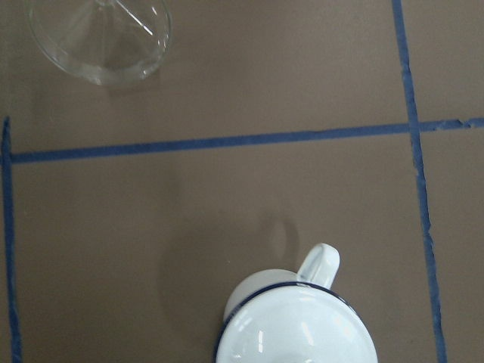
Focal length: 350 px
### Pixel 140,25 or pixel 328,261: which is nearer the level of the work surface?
pixel 140,25

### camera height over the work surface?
13.3 inches

